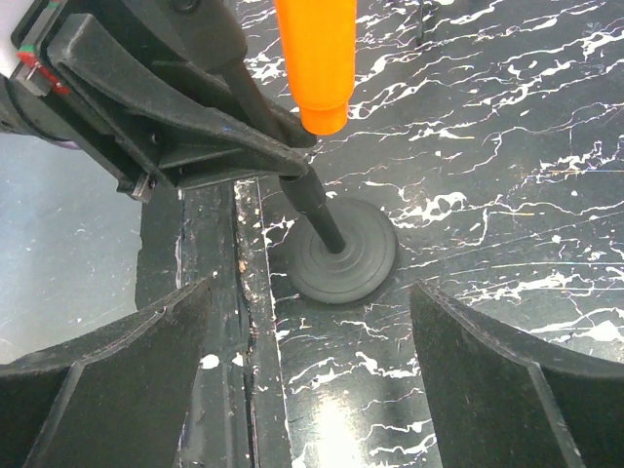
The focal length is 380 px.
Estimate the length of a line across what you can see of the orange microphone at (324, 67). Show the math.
Physical size ≈ 3.2 cm
Endpoints: (287, 67), (354, 67)
Size in pixels = 354 - 287 = 67 px
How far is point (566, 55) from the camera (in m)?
0.40
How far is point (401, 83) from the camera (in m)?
0.45
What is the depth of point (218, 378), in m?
0.35
